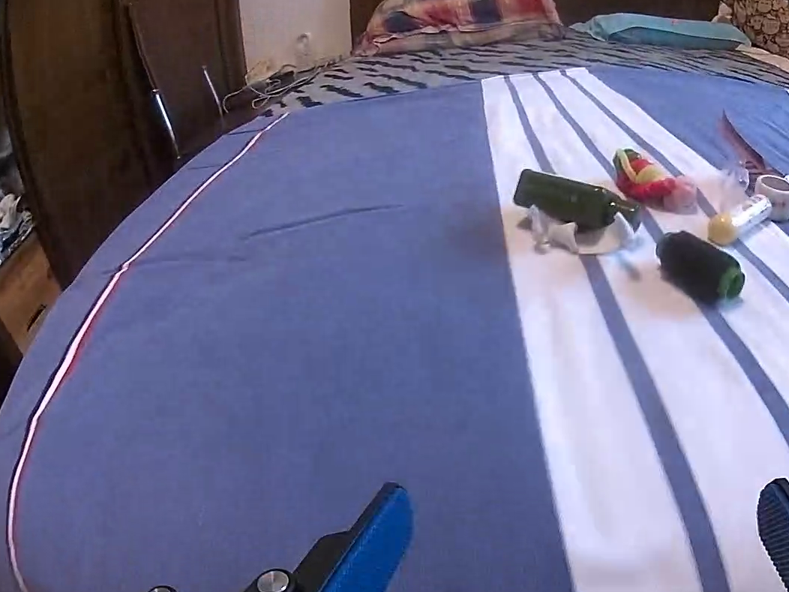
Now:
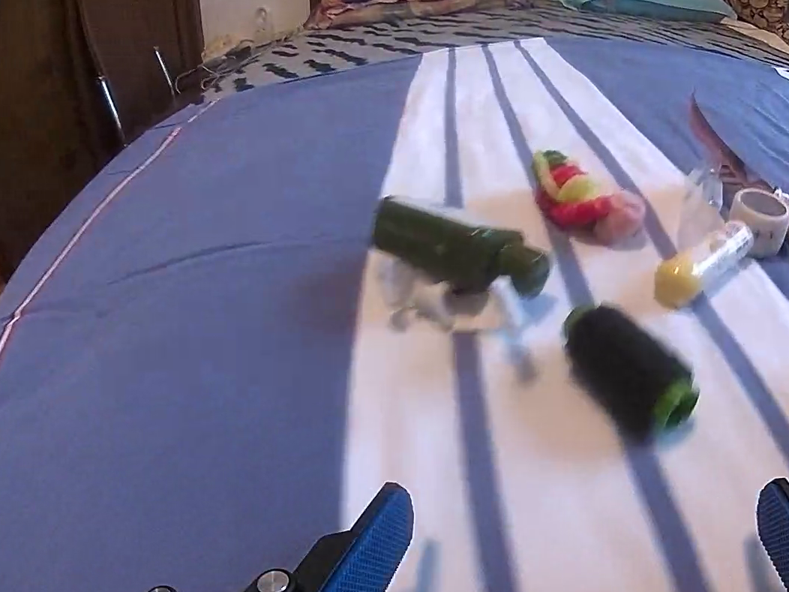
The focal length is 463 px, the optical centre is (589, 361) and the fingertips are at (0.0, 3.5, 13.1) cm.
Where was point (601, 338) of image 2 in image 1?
[683, 247]
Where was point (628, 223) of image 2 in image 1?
[687, 195]
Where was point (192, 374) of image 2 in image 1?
[363, 287]
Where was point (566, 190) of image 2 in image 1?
[642, 175]
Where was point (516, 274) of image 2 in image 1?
[625, 215]
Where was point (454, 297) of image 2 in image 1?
[577, 234]
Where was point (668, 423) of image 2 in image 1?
[728, 293]
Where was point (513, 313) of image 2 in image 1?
[621, 241]
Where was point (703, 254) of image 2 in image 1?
[738, 212]
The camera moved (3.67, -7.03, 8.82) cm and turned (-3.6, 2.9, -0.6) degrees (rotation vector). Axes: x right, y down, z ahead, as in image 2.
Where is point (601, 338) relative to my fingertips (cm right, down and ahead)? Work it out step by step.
In image 1: (683, 247)
Lens distortion: small
Without the rotation = (683, 247) rotated by (3.6, -2.9, 0.6) degrees = (662, 218)
Shift in y = 218 - 338 = -120 px
Pixels from centre = 218 - 361 = -143 px
Depth = (focal length * move down - pixels from centre * move ahead) / shift = (463 * (-7.03) - (-143) * 8.82) / (-120) = (-3254.89 - (-1261.26)) / (-120) = -1993.63 / (-120) = 16.6 cm
Right of the camera = (x - centre x) * depth / focal length = (601 - 589) * 16.6 / 463 = 0.4 cm
Down from the camera = (y - centre y) * depth / focal length = (338 - 361) * 16.6 / 463 = -0.8 cm
From the fingertips = (right, down, depth) - fingertips = (0.4, -0.8, 16.6) - (0.0, 3.5, 13.1) = (0.4, -4.3, 3.5) cm
If I closed now, would that point be between the fingertips? no
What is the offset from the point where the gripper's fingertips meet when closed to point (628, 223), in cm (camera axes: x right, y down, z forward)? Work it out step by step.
In image 1: (687, 195)
Lens distortion: too large to triangulate
Depth by eye ≈ 22.5 cm
Right of the camera ≈ 1.9 cm
Down from the camera ≈ -6.9 cm
From the fingertips = (right, down, depth) - fingertips = (1.9, -6.9, 22.5) - (0.0, 3.5, 13.1) = (1.9, -10.4, 9.4) cm
If I closed now, would that point be between the fingertips? no
